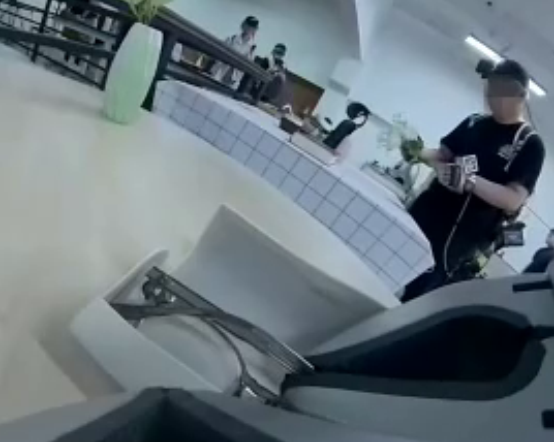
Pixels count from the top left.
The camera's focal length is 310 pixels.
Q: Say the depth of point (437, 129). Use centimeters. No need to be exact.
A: around 490 cm
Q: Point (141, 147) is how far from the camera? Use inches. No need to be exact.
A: around 13 in
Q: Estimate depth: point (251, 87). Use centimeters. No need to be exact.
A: around 233 cm
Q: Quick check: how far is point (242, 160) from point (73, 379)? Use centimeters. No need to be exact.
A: around 99 cm
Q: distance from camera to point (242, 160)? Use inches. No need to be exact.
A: around 41 in
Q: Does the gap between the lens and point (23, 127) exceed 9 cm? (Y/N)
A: Y
